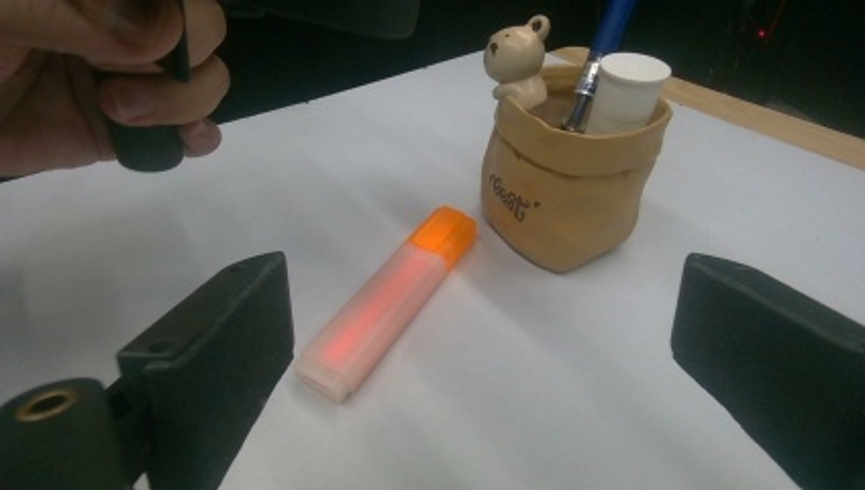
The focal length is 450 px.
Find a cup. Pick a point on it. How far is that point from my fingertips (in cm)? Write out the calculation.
Where the fingertips would meet: pixel (467, 271), depth ≈ 11.2 cm
Cup: pixel (631, 76), depth ≈ 17.0 cm
Ahead = object depth - fingertip depth = 17.0 - 11.2 = 5.8 cm
Right of the fingertips ≈ 6.8 cm
Down from the fingertips ≈ -7.2 cm
Total distance = sqrt(ahead^2 + right^2 + down^2) = sqrt(5.8^2 + 6.8^2 + (-7.2)^2) = 11.5 cm
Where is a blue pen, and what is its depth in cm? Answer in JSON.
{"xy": [615, 23], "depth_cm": 20.9}
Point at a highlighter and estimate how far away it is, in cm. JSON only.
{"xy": [343, 352], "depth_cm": 17.7}
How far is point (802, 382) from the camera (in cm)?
6.6
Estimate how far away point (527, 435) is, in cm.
16.4
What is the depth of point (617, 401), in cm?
17.4
